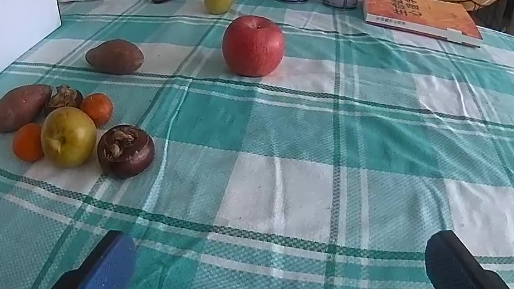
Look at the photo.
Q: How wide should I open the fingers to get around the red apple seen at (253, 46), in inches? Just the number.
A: 2.5
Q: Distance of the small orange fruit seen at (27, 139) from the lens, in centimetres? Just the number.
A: 23.4
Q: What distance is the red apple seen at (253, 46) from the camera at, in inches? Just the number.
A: 13.0
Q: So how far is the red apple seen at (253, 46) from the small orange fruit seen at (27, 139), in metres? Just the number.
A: 0.229
